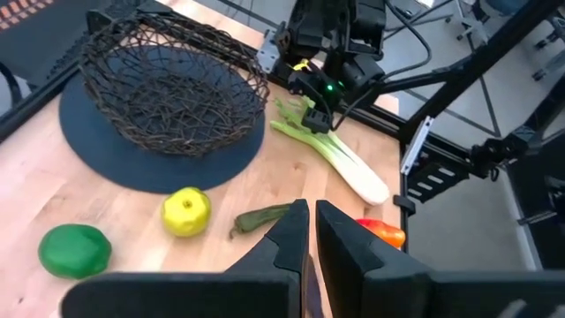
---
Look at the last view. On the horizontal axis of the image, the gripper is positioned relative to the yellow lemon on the right.
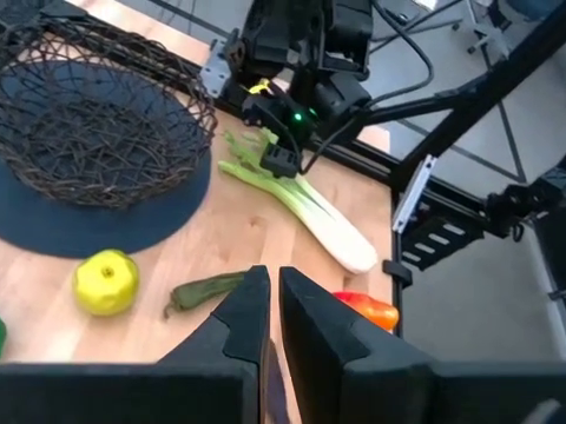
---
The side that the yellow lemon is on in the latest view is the left.
